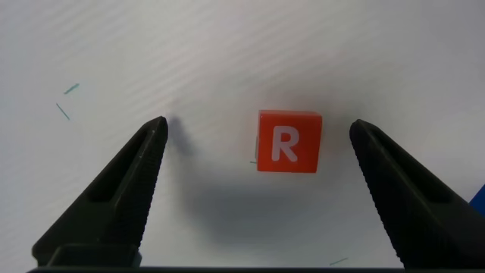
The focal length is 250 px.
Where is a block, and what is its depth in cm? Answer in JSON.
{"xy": [290, 128], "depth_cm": 11.3}
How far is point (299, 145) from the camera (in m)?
0.115
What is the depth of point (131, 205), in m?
0.082
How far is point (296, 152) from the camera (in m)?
0.116
